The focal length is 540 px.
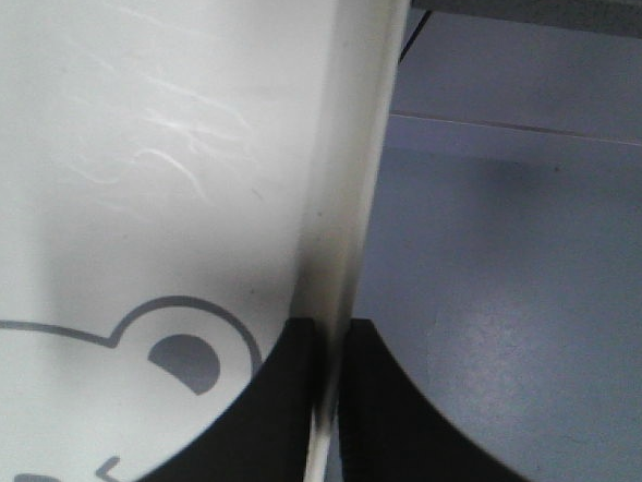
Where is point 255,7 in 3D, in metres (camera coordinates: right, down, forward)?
(-0.014, -0.052, 0.118)

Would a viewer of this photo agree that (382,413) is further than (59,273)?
No

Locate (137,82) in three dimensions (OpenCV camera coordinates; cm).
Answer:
(-4.1, -3.6, 12.2)

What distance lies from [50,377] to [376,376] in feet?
0.312

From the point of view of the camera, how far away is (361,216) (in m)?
0.123

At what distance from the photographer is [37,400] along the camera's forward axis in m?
0.144

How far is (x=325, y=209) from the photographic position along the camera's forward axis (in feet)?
0.426

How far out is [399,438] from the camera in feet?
0.241

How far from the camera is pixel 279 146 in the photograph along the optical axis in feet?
0.417

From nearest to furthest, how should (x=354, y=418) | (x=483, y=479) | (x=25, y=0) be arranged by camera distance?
(x=483, y=479) → (x=354, y=418) → (x=25, y=0)

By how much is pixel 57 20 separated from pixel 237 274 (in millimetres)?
69

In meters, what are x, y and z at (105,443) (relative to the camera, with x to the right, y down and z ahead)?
(-0.058, 0.054, 0.148)

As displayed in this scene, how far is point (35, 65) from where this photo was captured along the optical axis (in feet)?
0.394

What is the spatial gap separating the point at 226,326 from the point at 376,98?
0.223 ft

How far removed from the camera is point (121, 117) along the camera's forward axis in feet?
0.408

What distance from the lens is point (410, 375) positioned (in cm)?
99.0

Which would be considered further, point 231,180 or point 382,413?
point 231,180

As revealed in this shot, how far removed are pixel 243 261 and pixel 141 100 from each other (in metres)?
0.044

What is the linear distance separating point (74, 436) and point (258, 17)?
0.385 feet

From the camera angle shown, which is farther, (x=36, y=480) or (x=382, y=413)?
(x=36, y=480)

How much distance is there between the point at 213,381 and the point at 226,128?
0.215ft

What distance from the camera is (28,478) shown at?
15.0 cm

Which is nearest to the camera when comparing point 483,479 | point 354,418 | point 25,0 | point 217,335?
point 483,479
